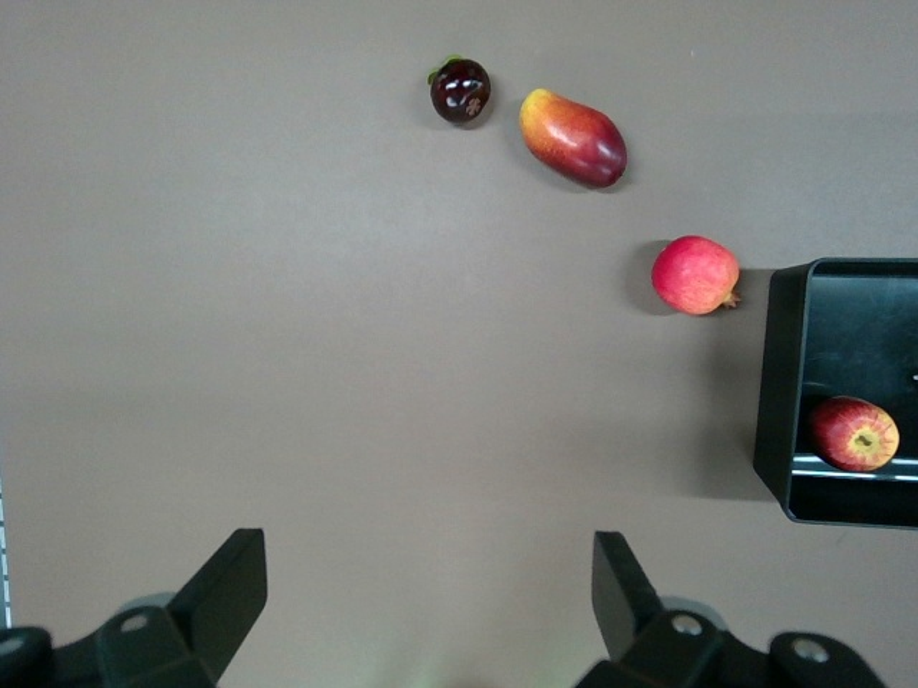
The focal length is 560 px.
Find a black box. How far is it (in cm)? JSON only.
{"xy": [842, 314], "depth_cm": 57.2}
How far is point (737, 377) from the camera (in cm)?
59.5
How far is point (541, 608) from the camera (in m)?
0.662
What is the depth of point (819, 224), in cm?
56.3
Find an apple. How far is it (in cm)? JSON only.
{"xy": [852, 433], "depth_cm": 52.5}
